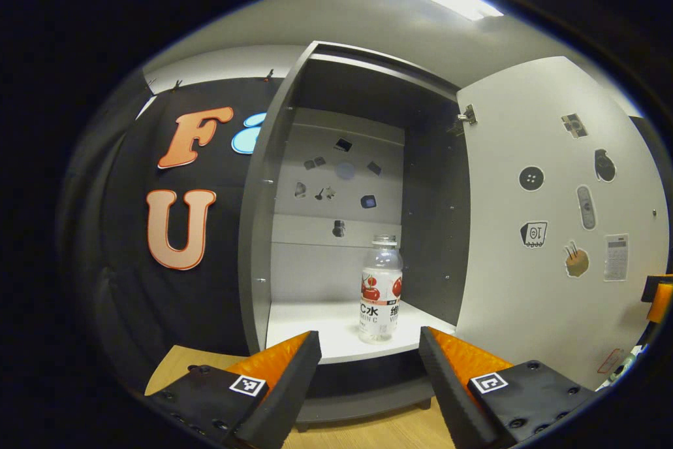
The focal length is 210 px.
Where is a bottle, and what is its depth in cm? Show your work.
Pixel: (381, 285)
Endpoints: (360, 288), (401, 290)
Size in pixels = sqrt((401 - 360)^2 + (290 - 288)^2) = 41 px
True size ≈ 6.3 cm
Depth = focal length * true size / size in pixels = 210 * 6.3 / 41 = 32.3 cm
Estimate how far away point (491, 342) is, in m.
0.263
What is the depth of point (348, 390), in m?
0.355
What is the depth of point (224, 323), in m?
0.541
